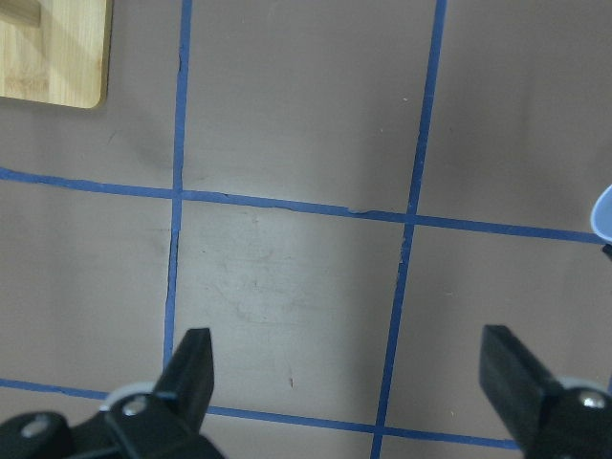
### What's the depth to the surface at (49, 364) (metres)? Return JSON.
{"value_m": 0.483}

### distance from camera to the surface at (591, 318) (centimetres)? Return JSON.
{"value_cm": 45.4}

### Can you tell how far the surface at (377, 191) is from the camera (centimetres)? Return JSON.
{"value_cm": 44.5}

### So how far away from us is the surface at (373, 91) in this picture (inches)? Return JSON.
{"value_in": 17.1}

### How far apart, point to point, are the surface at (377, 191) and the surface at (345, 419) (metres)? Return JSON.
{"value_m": 0.246}

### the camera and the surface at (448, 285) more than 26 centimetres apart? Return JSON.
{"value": true}

